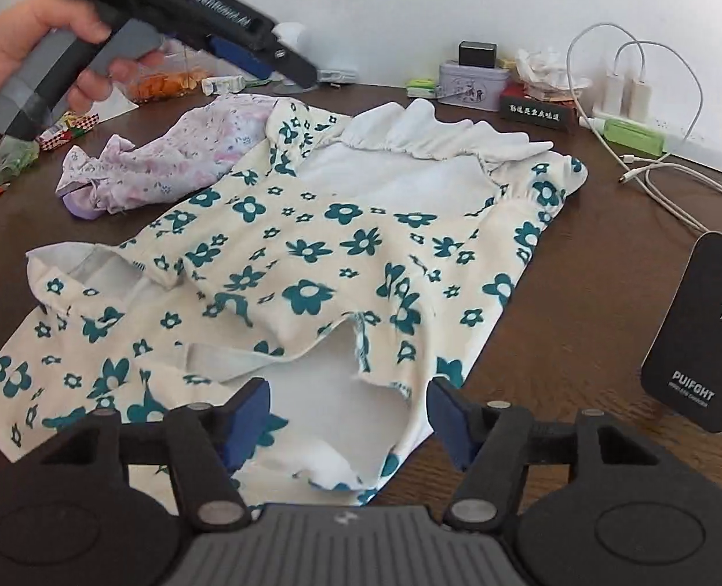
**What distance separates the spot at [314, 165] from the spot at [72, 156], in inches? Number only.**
14.6

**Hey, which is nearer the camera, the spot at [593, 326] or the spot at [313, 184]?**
spot at [593, 326]

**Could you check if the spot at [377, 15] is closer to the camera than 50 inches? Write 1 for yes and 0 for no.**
1

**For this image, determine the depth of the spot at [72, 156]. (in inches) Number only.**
19.4

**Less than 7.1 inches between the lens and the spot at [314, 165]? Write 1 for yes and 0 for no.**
0

